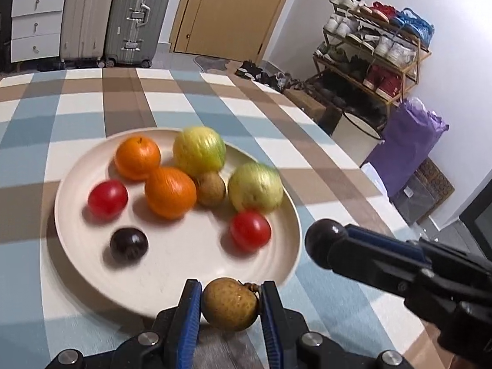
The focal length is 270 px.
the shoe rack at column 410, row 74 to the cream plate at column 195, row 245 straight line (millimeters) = 1907
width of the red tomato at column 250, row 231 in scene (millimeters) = 34
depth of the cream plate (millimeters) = 240
